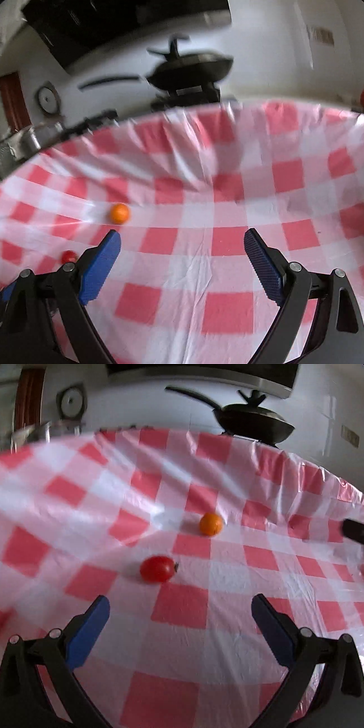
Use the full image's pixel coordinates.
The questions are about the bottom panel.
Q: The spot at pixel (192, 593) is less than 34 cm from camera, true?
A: yes
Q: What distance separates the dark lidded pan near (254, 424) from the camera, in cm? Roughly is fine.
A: 39 cm
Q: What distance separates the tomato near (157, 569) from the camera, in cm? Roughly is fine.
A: 19 cm
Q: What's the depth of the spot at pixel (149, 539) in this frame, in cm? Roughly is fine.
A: 27 cm
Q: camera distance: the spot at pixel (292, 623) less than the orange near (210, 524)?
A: yes
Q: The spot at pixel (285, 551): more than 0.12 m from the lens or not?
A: yes
